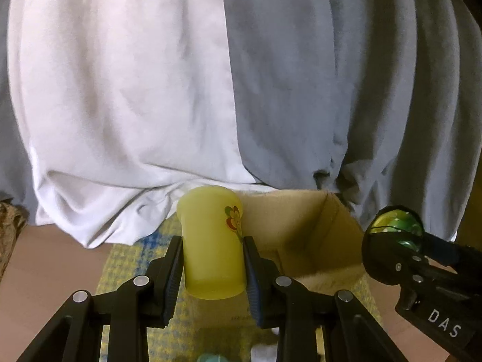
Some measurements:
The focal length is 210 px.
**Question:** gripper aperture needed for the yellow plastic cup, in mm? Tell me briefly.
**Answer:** I'd put it at 30 millimetres.

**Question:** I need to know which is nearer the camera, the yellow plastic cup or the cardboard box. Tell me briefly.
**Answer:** Looks like the yellow plastic cup.

